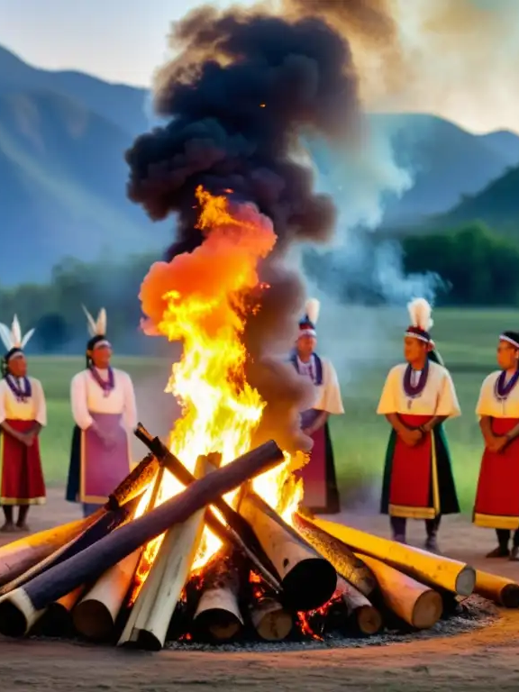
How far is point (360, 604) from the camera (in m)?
6.746
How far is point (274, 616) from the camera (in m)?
6.445
